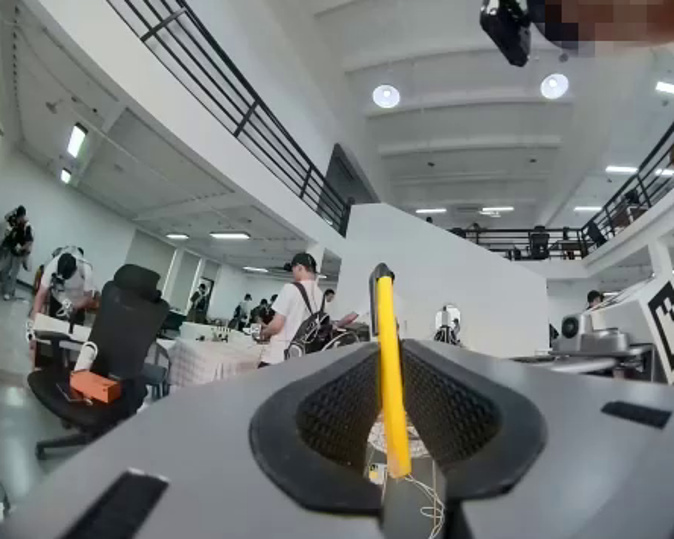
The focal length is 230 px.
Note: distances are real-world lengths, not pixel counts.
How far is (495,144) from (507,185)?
190.6 cm

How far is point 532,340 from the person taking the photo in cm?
298.7

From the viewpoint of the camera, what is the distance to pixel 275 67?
9.100 feet

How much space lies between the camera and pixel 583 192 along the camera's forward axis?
428.9cm

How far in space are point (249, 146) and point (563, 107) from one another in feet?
21.146

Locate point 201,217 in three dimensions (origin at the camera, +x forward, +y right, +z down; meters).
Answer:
(4.526, -2.837, -0.977)

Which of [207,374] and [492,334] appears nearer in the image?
[207,374]

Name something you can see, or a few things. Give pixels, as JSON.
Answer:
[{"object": "knife", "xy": [390, 369]}]

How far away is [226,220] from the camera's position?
4.444 meters

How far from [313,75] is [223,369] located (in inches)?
182.83

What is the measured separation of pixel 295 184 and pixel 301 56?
7.587 ft

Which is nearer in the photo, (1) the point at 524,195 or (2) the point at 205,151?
(2) the point at 205,151

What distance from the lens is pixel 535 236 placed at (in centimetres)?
450.7

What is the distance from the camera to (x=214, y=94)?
219.5 cm

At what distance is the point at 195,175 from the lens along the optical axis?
2.946 meters

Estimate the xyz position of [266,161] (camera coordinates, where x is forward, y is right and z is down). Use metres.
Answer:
(3.187, -1.093, -1.545)

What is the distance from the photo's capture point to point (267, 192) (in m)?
3.004

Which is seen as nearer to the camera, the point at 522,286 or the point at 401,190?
the point at 522,286
